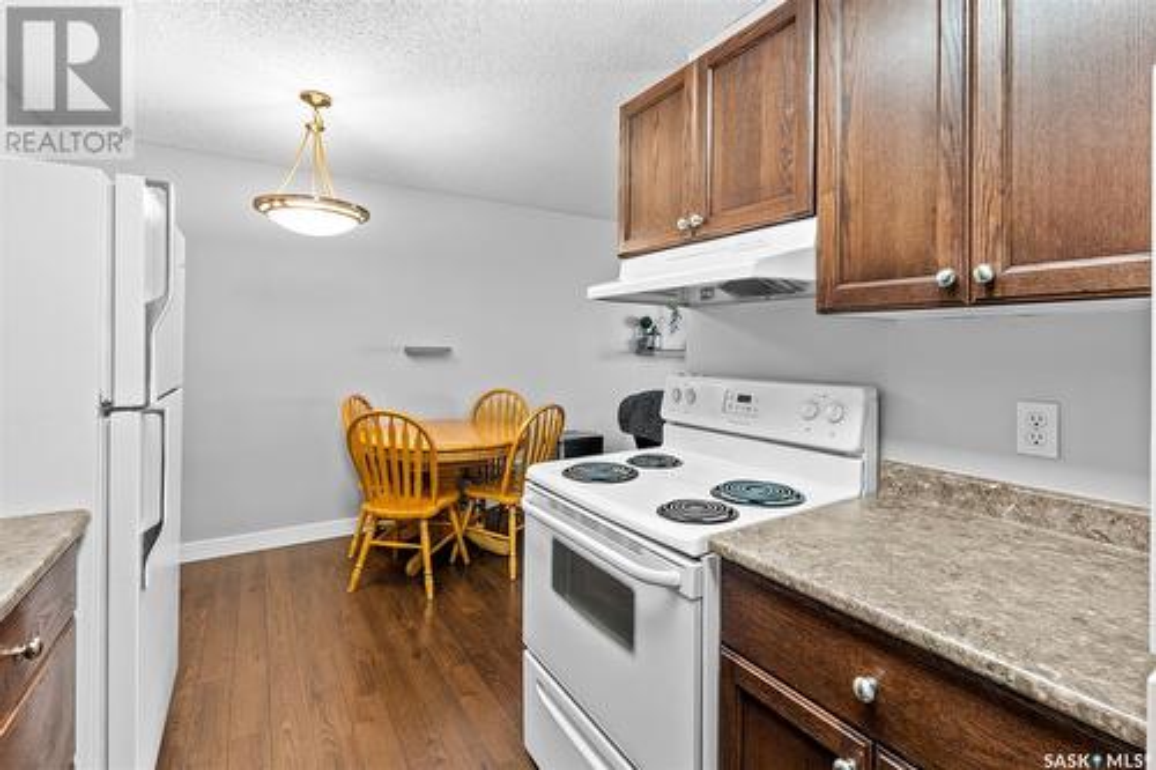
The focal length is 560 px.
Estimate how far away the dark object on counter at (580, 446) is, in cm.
416.2
